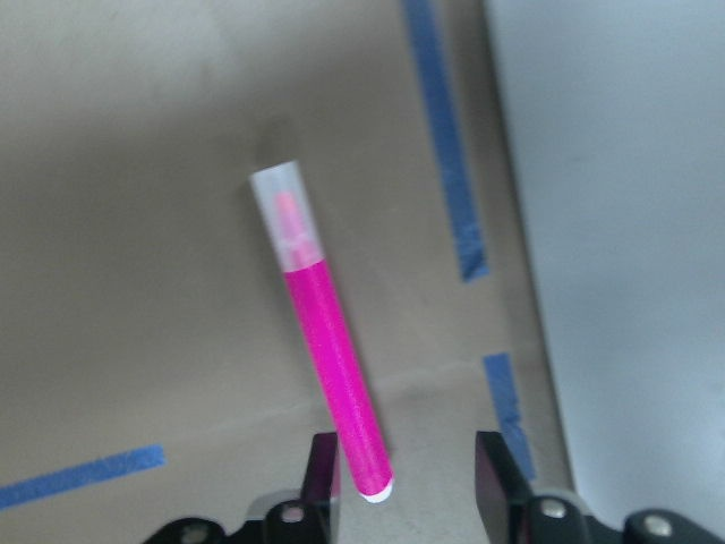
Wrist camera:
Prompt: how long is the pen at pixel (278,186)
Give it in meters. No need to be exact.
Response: 0.14

